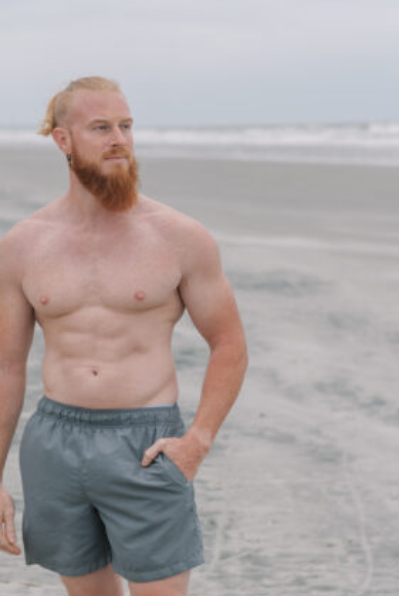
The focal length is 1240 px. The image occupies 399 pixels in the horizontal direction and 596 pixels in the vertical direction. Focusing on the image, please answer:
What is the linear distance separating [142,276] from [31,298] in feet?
1.02

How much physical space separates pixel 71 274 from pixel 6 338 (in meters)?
0.29

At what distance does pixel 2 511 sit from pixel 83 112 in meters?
1.09

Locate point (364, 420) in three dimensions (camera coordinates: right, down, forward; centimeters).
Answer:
(108, 81, 819)

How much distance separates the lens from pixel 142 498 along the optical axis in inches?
123

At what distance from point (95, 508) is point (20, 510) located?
11.1 ft

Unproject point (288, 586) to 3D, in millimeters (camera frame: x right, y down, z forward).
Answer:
(383, 1238, 5340)

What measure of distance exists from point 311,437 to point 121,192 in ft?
15.8

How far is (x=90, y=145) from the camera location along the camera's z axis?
125 inches

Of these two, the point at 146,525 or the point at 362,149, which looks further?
the point at 362,149

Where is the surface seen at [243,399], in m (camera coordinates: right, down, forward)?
(0.31, 0.71, 8.64)

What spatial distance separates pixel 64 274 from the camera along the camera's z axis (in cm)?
324

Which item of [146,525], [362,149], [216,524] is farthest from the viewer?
[362,149]

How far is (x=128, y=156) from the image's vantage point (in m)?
3.22

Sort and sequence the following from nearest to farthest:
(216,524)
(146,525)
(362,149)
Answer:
(146,525) → (216,524) → (362,149)

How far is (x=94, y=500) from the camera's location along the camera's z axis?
10.4 feet

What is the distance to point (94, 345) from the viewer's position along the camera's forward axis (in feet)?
10.6

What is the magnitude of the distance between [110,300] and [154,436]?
37 cm

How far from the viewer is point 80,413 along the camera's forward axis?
3208mm

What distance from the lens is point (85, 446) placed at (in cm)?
316

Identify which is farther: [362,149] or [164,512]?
[362,149]

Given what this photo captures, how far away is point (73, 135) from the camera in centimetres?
319

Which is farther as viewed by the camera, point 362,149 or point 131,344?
point 362,149
